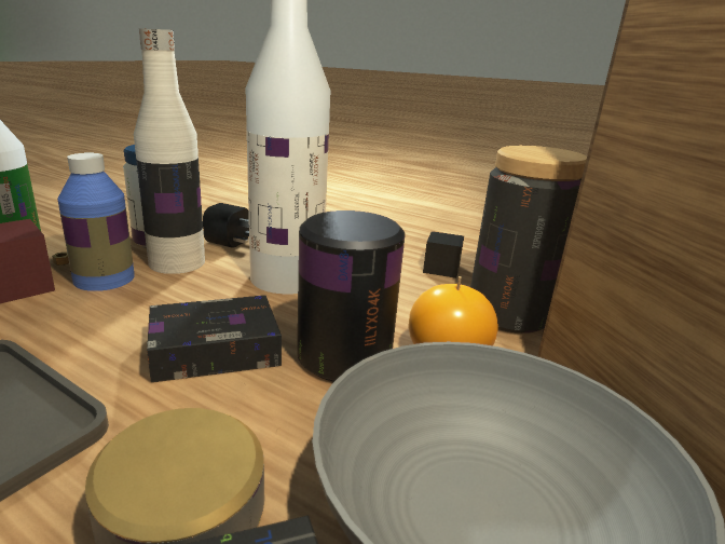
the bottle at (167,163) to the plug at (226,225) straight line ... 11.5 cm.
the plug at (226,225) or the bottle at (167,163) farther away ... The plug.
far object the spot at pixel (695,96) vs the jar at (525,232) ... The jar at (525,232).
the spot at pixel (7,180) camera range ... 46.0 cm.
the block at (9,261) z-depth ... 42.7 cm.
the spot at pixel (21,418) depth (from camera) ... 30.3 cm.
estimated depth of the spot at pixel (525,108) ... 223.4 cm.
